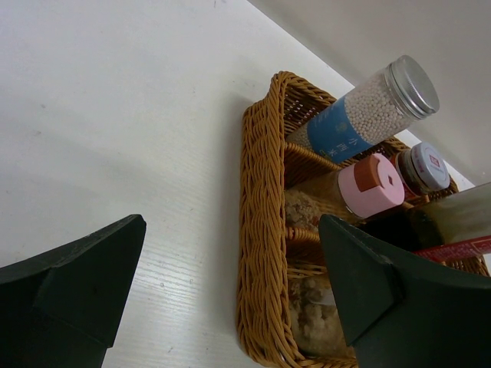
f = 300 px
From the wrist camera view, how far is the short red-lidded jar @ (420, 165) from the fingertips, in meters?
0.29
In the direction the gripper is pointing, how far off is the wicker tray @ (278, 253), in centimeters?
2
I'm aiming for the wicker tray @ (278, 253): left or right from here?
right
